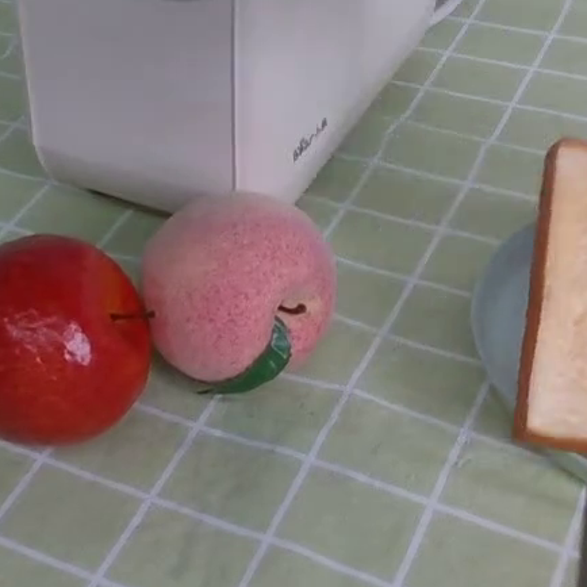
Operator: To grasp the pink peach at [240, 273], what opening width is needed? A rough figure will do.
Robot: 8 cm
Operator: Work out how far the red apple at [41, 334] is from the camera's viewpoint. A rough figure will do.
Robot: 44 cm
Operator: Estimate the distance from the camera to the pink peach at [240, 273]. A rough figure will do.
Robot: 46 cm
